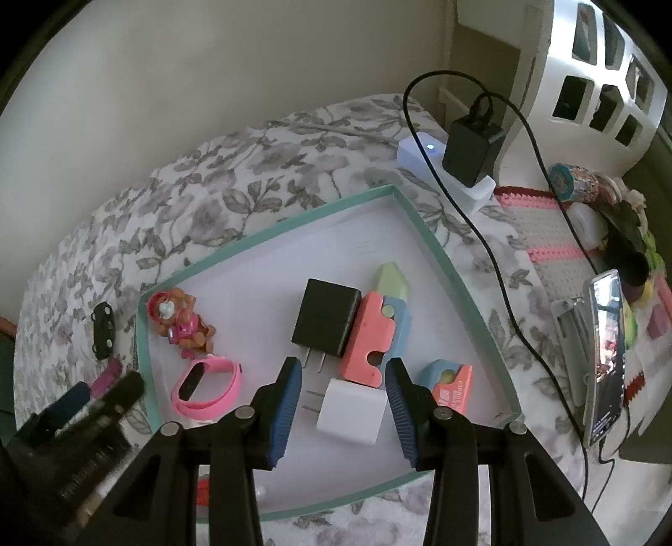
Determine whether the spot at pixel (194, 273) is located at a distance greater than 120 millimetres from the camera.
Yep.
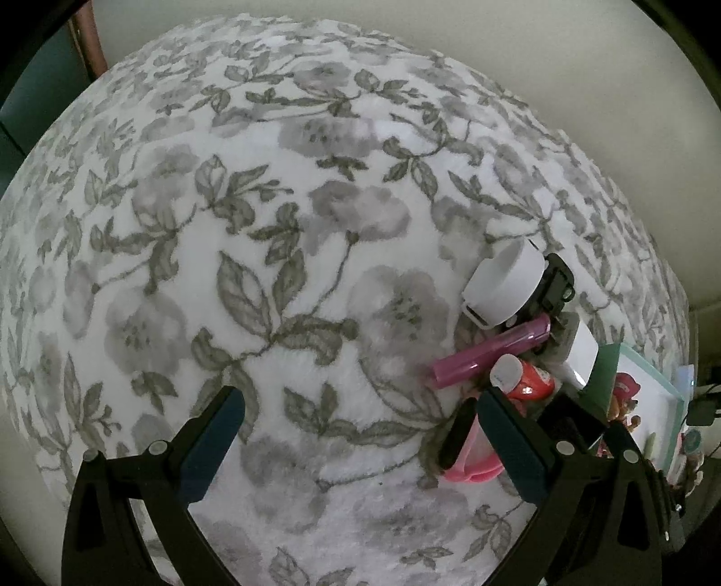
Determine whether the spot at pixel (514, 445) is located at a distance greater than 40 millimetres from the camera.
Yep.
